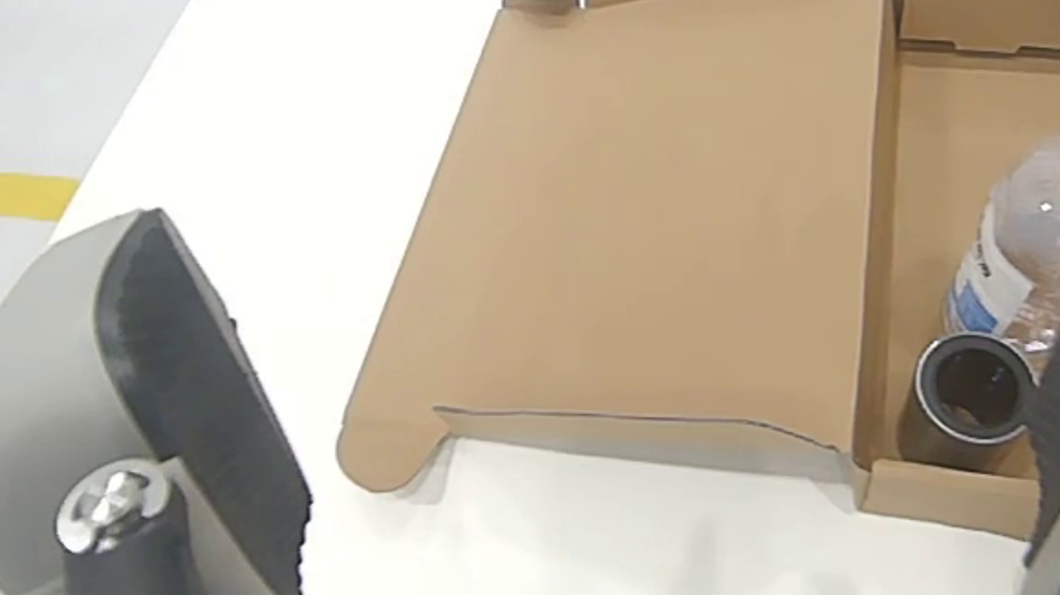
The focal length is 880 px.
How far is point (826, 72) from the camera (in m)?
0.48
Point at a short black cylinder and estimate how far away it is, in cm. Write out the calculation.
Pixel: (967, 407)
Opposite edges: (953, 467), (983, 334)
Size in the image = √((983 - 953)² + (467 - 334)²) = 136 px
Actual size ≈ 5.7 cm
Distance = focal length × actual size / size in the image = 880 × 5.7 / 136 = 36.9 cm
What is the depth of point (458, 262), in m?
0.51
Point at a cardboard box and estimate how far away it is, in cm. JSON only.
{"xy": [714, 180], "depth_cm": 47.2}
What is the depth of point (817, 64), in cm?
48.9
